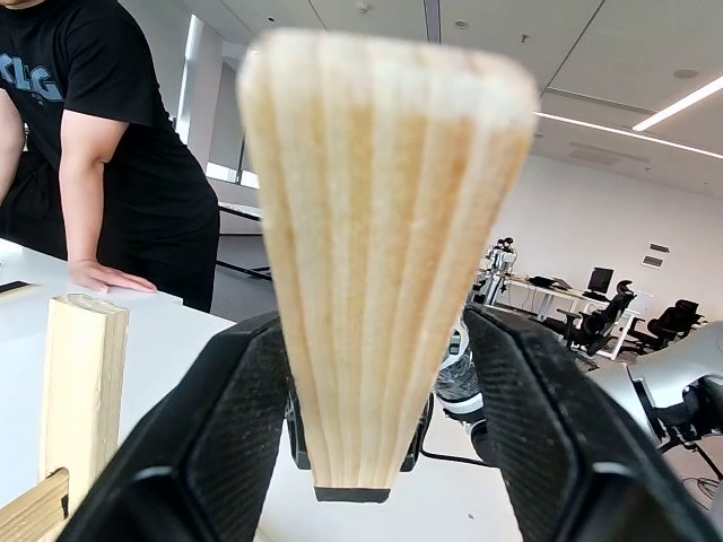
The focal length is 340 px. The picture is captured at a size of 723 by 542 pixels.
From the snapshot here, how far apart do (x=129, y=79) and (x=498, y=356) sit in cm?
97.0

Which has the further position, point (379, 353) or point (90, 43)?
point (90, 43)

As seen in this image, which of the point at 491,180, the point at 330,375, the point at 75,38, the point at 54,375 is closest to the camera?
the point at 491,180

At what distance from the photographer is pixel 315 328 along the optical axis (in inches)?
2.49

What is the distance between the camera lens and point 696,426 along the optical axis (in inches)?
10.12

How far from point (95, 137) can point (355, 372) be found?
0.95 meters

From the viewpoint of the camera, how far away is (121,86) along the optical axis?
71.9 centimetres

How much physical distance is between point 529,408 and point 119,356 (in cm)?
22.7

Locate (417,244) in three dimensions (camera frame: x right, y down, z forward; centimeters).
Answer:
(0.7, -0.8, 5.6)

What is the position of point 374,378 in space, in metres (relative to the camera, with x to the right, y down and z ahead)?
(0.000, 0.018, 0.073)

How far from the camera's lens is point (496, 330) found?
0.08 meters

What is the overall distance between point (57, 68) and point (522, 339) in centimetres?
102.9

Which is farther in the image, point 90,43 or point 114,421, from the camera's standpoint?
point 90,43

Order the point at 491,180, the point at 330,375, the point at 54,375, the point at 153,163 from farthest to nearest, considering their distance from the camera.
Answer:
the point at 153,163 > the point at 54,375 > the point at 330,375 > the point at 491,180

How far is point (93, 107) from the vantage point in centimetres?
70.5

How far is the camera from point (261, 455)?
0.07 metres

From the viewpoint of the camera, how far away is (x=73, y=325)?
0.19m

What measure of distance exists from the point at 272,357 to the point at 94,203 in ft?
3.10

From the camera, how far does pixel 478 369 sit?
0.288 ft

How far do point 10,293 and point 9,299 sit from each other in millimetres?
35

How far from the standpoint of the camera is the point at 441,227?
5.4 centimetres

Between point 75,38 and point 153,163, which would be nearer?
point 75,38

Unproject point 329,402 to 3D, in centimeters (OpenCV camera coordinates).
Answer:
(-1.1, 2.6, 8.1)
